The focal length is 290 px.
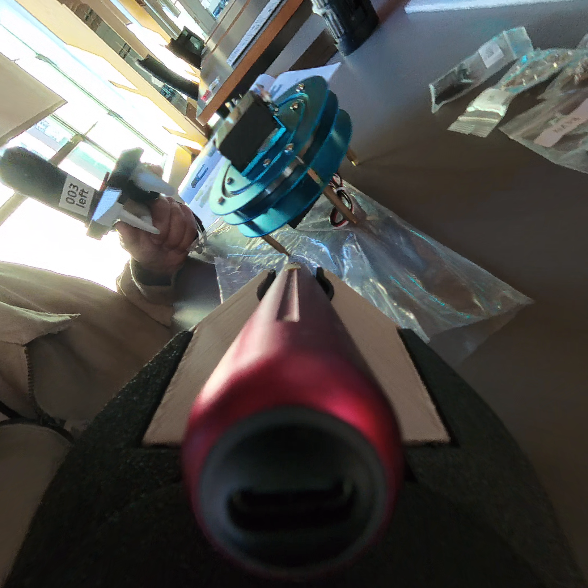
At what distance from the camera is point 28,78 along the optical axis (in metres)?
2.738

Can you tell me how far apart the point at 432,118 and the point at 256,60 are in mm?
973

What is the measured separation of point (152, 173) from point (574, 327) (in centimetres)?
35.3

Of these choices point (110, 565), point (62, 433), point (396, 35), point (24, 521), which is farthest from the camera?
point (396, 35)

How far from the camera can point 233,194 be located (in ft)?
0.659

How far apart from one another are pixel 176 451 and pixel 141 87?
16.628 feet

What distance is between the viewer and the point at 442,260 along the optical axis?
0.156m

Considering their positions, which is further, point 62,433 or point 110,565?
point 62,433

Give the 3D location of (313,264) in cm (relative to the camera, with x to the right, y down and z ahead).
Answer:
(1.5, -2.3, 22.8)

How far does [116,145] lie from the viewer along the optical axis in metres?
3.680

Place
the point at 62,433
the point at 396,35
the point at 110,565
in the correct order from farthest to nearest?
the point at 396,35
the point at 62,433
the point at 110,565

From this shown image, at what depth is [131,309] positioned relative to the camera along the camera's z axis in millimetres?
399

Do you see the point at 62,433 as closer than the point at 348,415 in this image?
No

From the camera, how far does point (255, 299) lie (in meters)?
0.109

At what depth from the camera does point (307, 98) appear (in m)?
0.190

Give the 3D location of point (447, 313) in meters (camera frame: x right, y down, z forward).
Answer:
(0.075, 0.010, 0.141)

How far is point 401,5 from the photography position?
0.342 m

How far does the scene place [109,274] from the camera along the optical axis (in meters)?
2.461

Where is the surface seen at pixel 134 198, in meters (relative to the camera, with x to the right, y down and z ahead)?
(-0.185, -0.110, 0.345)

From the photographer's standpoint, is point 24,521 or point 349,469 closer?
point 349,469

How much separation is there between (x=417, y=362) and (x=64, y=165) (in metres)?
3.699

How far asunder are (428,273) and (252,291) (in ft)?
0.329

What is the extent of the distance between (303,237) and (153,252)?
21.2 cm
